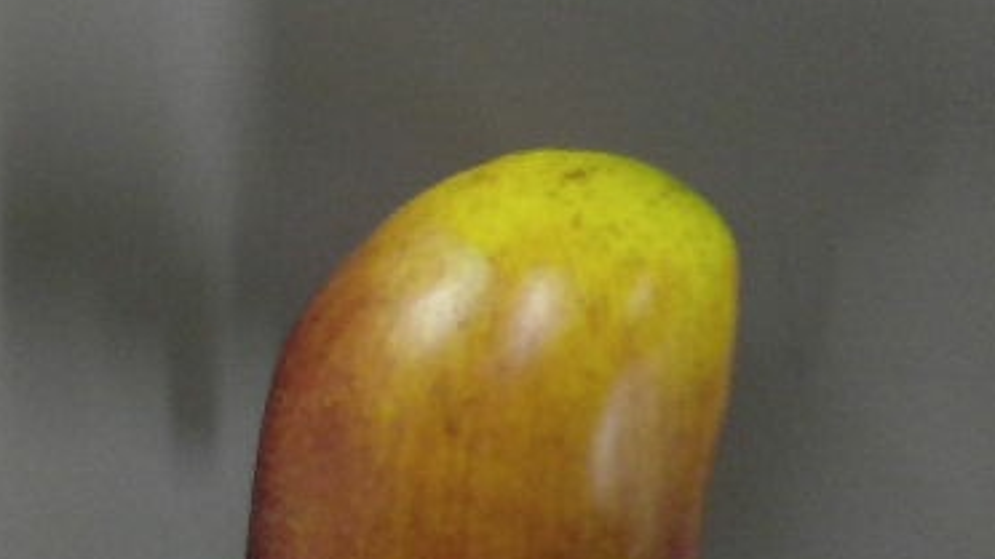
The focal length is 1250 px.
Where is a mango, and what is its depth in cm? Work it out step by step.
Location: (498, 391)
Opposite edges: (251, 506), (695, 553)
Span in the image = sqrt((695 - 251)^2 + (553 - 506)^2) = 446 px
Real span ≈ 5.7 cm
Depth = focal length * real span / span in the image = 1250 * 5.7 / 446 = 16.0 cm
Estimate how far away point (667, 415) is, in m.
0.151
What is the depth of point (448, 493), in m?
0.150
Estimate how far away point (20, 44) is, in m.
0.186
